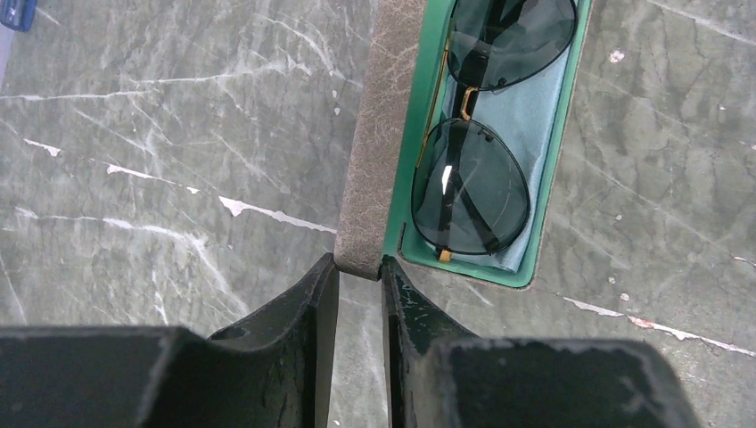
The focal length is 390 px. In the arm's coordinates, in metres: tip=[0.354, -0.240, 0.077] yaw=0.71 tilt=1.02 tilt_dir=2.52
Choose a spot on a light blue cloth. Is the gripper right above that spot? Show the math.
Light blue cloth: at (515, 111)
Going straight down, the gripper lands at: (409, 259)
Gap right in the picture ~ 0.056 m
Gap up in the picture ~ 0.070 m
Picture right, in the arm's axes = (cos(yaw), sin(yaw)) = (cos(0.71), sin(0.71)) = (0.758, 0.652)
Picture up, in the arm's axes = (-sin(yaw), cos(yaw)) = (-0.652, 0.758)
Move = gap right * picture right + gap up * picture up = 0.056 * (0.758, 0.652) + 0.070 * (-0.652, 0.758) = (-0.003, 0.090) m
Goal = tip + move = (0.354, -0.240) + (-0.003, 0.090) = (0.351, -0.150) m
Length of the move = sqrt((-0.003)**2 + 0.090**2) = 0.090 m
Lined up (within 0.02 m)? 0.090 >= 0.02, so no
